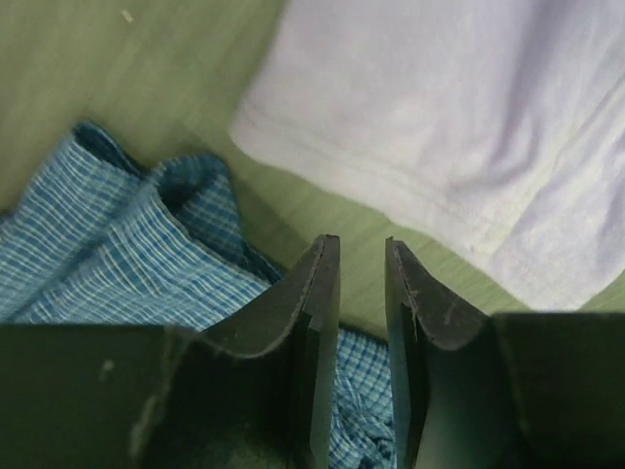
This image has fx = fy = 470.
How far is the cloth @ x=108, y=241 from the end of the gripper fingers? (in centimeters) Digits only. 15
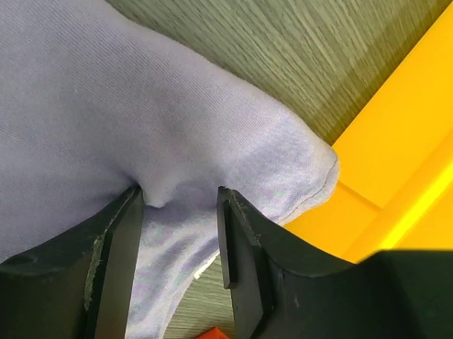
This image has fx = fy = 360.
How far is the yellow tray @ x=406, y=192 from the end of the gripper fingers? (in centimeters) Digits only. 10
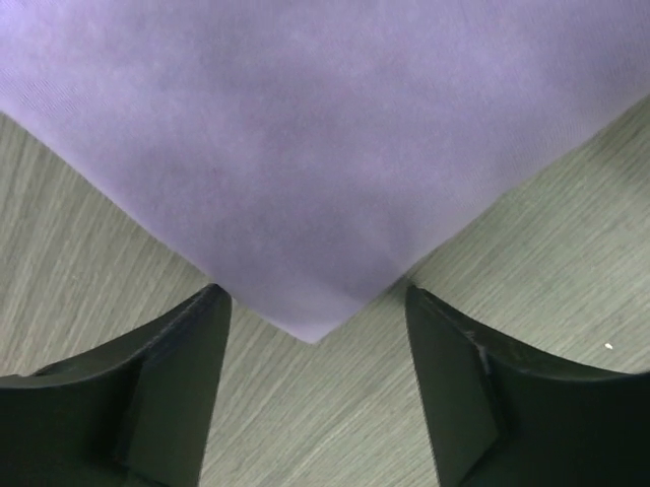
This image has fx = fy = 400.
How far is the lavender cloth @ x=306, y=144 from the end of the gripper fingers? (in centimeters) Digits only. 6
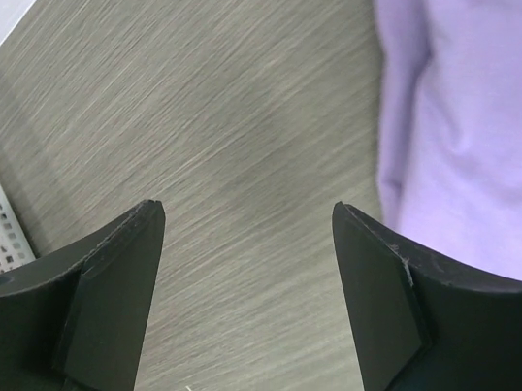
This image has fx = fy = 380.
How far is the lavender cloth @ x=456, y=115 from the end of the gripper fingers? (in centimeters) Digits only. 12
